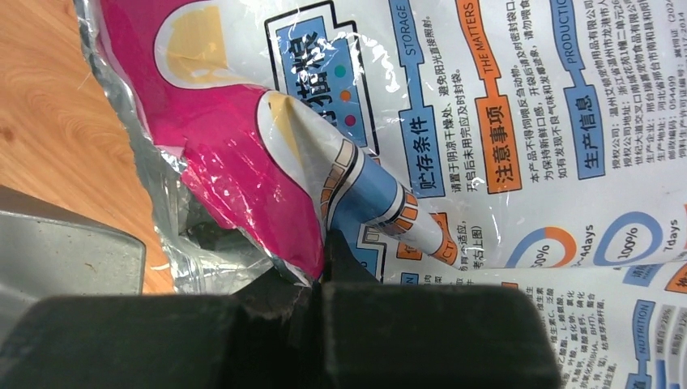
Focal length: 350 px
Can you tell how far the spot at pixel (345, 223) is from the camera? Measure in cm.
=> The spot at pixel (345, 223) sits about 13.9 cm away.
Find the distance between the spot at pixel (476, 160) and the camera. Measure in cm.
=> About 13.6 cm from the camera.
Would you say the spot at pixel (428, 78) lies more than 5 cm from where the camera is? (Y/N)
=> Y
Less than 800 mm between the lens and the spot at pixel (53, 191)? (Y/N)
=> Y
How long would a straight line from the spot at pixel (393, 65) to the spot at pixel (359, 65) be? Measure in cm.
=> Estimated: 1.3 cm.
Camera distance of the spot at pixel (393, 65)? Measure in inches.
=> Roughly 5.2 in from the viewpoint.
